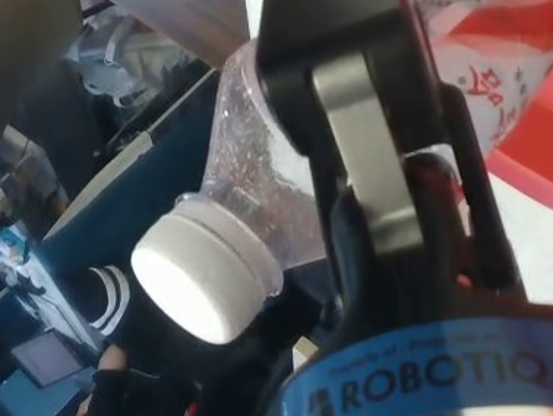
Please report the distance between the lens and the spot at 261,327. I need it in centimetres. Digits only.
270.3

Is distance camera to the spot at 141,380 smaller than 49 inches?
No.

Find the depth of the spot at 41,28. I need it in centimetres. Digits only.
181.8

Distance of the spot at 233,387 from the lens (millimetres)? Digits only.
2700

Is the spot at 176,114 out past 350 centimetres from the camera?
No.

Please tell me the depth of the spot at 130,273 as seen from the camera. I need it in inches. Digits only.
80.1

